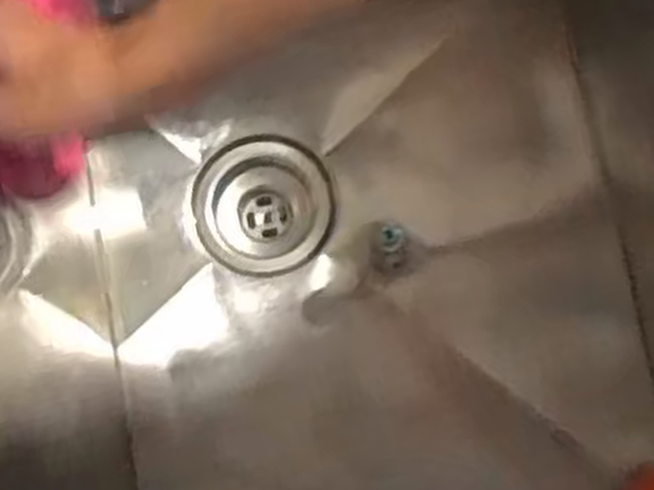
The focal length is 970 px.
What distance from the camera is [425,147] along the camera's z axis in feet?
2.746

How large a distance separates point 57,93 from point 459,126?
481 millimetres

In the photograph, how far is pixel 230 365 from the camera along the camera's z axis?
78.6 cm

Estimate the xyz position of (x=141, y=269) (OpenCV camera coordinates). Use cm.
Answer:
(-15.0, 1.9, 80.4)

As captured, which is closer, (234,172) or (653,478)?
(653,478)

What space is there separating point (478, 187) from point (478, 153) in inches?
1.43

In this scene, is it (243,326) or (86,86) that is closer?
(86,86)

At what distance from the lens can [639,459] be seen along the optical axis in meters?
0.750

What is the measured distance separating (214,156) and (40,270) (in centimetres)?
16.4

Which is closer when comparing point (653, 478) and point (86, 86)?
point (86, 86)

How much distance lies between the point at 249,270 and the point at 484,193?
23.4cm

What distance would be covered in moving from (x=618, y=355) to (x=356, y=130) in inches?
11.81

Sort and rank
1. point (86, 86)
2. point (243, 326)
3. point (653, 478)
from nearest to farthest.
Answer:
point (86, 86)
point (653, 478)
point (243, 326)

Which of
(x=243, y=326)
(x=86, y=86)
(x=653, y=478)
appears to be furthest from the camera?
(x=243, y=326)

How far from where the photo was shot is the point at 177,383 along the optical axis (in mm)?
787

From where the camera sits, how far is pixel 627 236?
1.007m

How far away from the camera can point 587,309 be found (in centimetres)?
90.0

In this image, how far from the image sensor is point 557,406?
2.488 ft

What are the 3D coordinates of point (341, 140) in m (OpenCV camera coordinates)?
(0.014, -0.089, 0.827)

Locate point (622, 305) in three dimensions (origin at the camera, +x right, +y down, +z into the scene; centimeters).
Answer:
(28.5, 5.8, 92.3)

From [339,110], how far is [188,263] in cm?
18.0

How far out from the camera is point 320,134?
2.705ft

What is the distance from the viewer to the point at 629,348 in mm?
854
